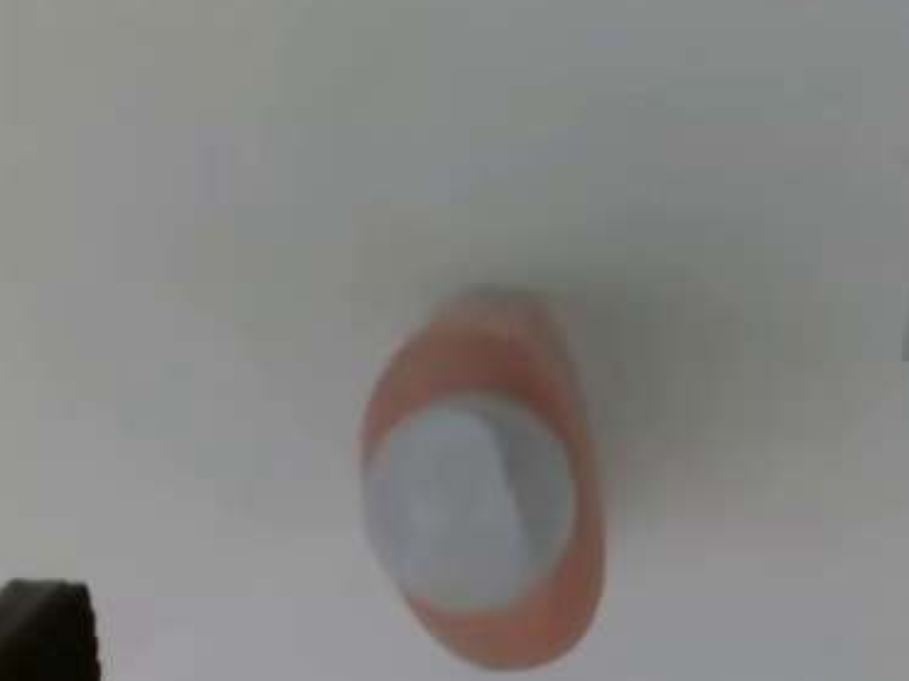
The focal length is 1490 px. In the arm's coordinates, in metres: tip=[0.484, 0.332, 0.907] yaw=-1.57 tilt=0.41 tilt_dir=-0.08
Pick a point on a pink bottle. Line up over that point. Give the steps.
Pink bottle: pixel (477, 463)
Going straight down, the gripper lands at: (529, 489)
Error right in the image ≈ -0.006 m
Error up in the image ≈ 0.004 m
Image right, in the arm's axes = (cos(yaw), sin(yaw)) = (cos(-1.57), sin(-1.57)) = (0.001, -1.000)
Image up, in the arm's axes = (-sin(yaw), cos(yaw)) = (1.000, 0.001)
Move = error right × image right + error up × image up = -0.006 × (0.001, -1.000) + 0.004 × (1.000, 0.001) = (0.004, 0.006) m
Goal = tip + move = (0.484, 0.332) + (0.004, 0.006) = (0.488, 0.338) m
Length of the move = √(0.004² + 0.006²) = 0.007 m
Already lined up (within 0.02 m)? 0.007 < 0.02, so yes
